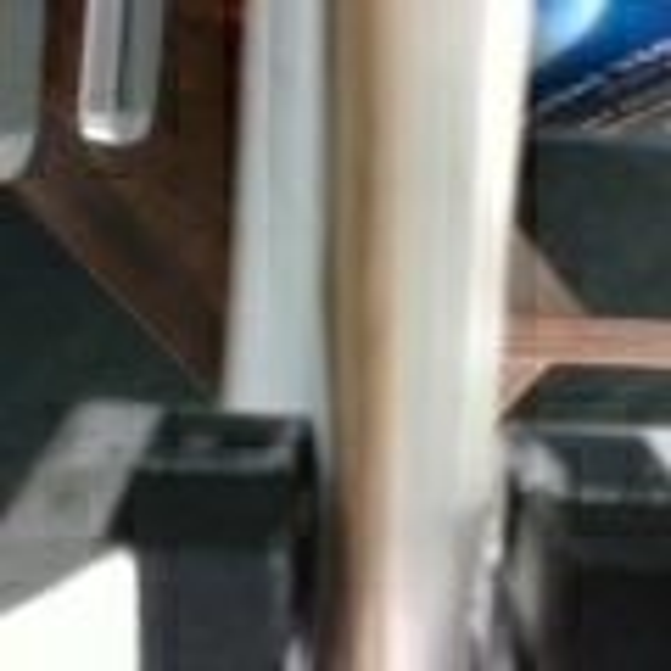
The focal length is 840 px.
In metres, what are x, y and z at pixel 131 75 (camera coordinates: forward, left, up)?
(0.112, 0.030, 0.037)

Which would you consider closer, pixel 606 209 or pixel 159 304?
pixel 159 304

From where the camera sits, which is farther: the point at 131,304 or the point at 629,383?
the point at 629,383

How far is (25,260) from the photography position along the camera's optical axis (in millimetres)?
599

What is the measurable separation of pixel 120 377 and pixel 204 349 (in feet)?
0.945

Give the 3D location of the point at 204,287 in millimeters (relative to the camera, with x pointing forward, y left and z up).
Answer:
(349, 65, 31)

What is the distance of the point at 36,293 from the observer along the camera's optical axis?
0.604 m

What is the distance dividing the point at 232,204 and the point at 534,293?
0.143 meters

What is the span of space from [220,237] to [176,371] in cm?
28.1

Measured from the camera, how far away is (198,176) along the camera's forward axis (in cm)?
34.8

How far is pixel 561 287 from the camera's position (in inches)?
15.45

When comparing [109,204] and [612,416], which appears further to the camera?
[612,416]

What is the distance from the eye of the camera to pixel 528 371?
0.390 meters

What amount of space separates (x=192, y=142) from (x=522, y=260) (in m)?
0.155

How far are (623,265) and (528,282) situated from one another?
18.6 cm

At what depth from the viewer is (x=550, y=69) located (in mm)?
306

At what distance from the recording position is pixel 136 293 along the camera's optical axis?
0.344 metres

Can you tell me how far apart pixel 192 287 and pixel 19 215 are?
1.004 feet

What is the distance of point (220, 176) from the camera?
1.146 feet

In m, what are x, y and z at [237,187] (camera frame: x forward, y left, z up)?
(0.350, 0.052, 0.072)

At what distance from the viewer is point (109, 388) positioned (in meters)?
0.617
